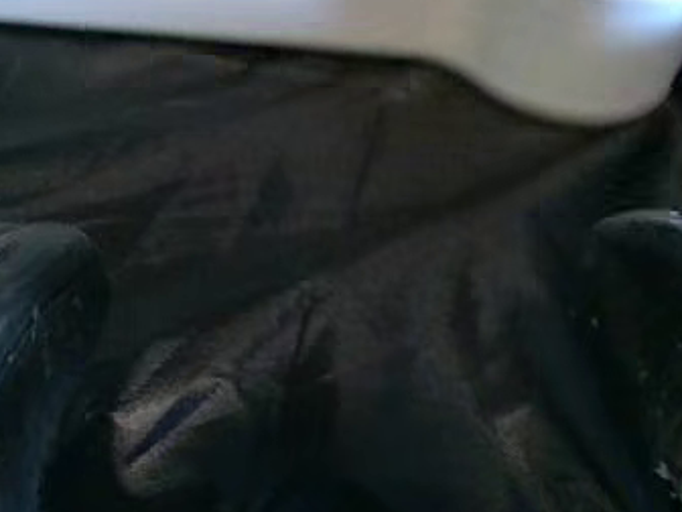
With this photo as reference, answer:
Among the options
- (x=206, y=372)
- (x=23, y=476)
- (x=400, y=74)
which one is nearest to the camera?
(x=23, y=476)

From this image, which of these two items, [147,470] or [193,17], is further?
[193,17]

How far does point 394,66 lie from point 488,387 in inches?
2.80

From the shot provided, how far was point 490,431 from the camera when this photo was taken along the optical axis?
0.368ft

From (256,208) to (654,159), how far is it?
70 mm

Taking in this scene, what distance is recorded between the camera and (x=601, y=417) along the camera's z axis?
0.108 metres

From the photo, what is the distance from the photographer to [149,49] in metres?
0.159

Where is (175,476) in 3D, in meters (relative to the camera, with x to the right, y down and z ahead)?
(-0.022, 0.028, 0.107)

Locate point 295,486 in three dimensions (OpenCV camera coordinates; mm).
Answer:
(-6, 30, 111)

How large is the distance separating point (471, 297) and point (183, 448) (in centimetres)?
4.8

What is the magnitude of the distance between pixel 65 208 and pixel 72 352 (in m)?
0.051

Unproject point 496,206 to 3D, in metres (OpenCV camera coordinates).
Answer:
(0.026, -0.009, 0.139)

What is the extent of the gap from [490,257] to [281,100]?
0.166ft

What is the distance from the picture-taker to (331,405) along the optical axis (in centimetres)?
11.5

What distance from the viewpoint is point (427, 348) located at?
0.121m

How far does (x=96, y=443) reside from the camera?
0.106m

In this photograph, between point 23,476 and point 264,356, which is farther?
point 264,356

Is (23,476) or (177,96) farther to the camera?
(177,96)

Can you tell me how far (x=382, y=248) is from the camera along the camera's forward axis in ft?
0.434

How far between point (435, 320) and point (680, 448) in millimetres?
42

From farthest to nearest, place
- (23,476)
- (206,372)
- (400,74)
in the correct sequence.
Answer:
(400,74)
(206,372)
(23,476)

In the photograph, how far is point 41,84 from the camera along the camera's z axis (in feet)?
0.502

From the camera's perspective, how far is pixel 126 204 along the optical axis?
0.444 feet
